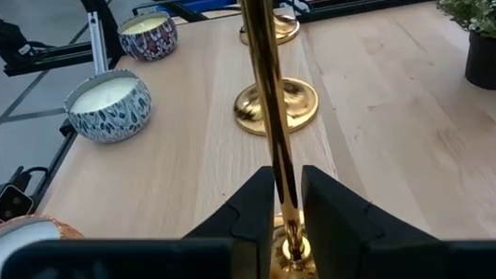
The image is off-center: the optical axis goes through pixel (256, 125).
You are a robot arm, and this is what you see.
Determine the vector, in millimetres, from the camera's origin to the round white candle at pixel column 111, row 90, with components along x right, y down, z forward.
Answer: [-119, -29, 246]
Measured from the camera, what are the coordinates of the patterned candle jar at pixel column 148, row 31 along x right, y down, z forward? Please use millimetres.
Answer: [-112, -98, 310]
